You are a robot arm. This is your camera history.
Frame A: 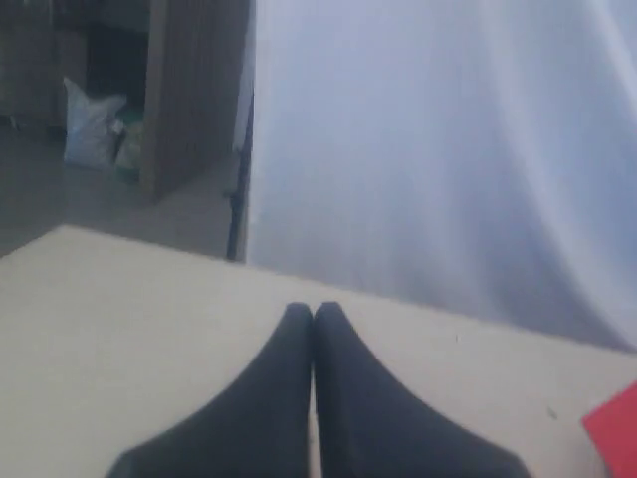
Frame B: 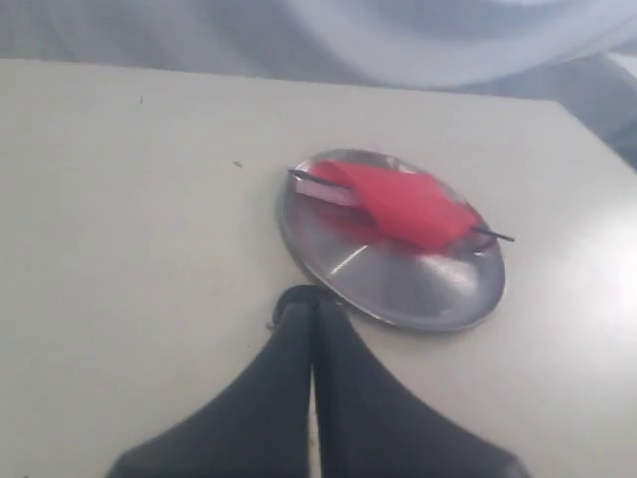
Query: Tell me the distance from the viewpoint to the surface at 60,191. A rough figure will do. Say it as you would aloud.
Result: Forty-four centimetres.
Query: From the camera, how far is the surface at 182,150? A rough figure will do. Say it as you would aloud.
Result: Fifty-three centimetres.
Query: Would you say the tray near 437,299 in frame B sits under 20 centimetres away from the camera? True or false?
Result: False.
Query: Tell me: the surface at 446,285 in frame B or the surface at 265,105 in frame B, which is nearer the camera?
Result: The surface at 446,285 in frame B.
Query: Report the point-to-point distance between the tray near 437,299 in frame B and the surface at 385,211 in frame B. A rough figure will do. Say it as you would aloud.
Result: Ten centimetres.
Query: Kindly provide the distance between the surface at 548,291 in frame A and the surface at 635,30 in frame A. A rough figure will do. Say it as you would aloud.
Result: Fifty-five centimetres.
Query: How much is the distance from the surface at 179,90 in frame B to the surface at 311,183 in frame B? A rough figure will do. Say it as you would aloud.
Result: Twenty-two centimetres.
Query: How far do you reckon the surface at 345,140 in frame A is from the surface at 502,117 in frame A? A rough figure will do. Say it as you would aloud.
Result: Thirty-two centimetres.
